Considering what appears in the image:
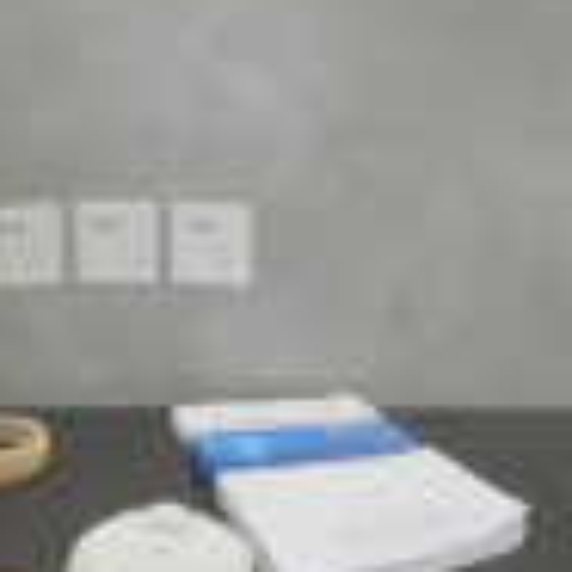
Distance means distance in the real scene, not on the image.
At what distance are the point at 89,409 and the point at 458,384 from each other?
46.9 centimetres

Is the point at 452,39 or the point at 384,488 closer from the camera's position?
the point at 384,488

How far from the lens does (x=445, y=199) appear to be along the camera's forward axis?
0.655m

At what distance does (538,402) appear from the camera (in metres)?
0.726

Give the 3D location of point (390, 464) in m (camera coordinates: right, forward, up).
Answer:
(0.096, 0.444, -0.147)

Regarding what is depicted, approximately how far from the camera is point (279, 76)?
592 millimetres

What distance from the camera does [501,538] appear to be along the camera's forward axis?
0.346 m

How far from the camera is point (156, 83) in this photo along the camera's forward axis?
1.830ft

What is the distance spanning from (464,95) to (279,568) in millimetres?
613

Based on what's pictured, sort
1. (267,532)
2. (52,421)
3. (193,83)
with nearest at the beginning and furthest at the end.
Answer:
(267,532) → (52,421) → (193,83)

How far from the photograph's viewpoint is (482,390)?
2.280ft

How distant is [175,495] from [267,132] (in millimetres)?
397

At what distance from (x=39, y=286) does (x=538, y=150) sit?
0.686m

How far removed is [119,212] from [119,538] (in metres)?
0.461

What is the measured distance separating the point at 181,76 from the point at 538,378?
0.611m

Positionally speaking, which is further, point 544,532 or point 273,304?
point 273,304

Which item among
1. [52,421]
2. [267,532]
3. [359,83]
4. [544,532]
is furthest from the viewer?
[359,83]

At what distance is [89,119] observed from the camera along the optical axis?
54.2cm

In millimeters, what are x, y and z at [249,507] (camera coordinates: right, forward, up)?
(-21, 350, -151)

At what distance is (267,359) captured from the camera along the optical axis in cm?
61.5

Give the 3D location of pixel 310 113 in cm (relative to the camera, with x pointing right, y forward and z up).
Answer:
(3.8, 60.3, 19.9)

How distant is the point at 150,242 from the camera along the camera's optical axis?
56.6 cm

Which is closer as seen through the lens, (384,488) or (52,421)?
(384,488)
